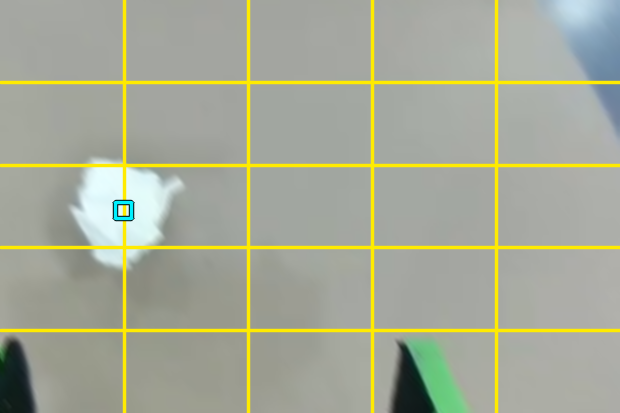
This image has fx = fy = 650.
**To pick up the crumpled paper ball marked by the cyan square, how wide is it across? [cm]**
4.3

